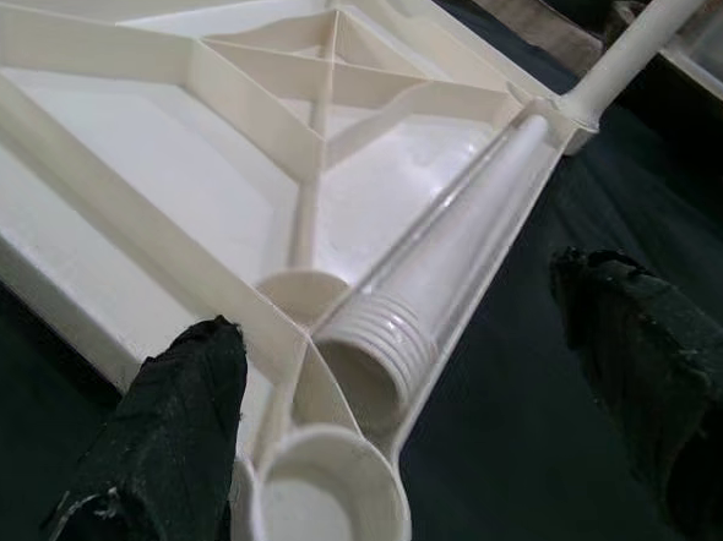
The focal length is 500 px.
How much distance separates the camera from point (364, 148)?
1.035ft

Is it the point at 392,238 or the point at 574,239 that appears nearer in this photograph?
the point at 392,238

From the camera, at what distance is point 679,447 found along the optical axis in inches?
2.57

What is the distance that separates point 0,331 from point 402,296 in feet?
0.459

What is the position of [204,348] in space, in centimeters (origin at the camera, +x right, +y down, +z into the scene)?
(-2.7, 1.3, 8.4)

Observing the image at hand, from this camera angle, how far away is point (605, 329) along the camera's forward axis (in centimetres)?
8.4

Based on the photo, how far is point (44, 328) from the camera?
154 millimetres

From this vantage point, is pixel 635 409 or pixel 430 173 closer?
pixel 635 409

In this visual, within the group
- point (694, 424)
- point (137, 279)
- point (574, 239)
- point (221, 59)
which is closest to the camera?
point (694, 424)

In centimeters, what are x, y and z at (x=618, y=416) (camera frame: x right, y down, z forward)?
(4.2, 2.4, 8.1)

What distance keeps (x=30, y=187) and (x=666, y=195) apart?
625 millimetres

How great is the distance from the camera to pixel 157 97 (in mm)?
265

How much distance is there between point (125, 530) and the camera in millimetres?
57

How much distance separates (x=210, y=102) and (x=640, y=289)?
261 millimetres

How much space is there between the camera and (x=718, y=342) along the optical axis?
0.066 m

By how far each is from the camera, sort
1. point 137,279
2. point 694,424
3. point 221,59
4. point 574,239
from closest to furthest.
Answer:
point 694,424 → point 137,279 → point 221,59 → point 574,239

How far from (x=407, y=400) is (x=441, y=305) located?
0.179 feet

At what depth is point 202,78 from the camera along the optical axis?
27.9 centimetres

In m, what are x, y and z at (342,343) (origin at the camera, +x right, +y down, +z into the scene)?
(-0.007, 0.026, 0.176)

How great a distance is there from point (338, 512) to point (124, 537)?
0.095 m

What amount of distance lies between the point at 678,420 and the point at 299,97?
11.79 inches

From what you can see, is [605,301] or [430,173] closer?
[605,301]

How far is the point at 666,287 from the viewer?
0.257ft
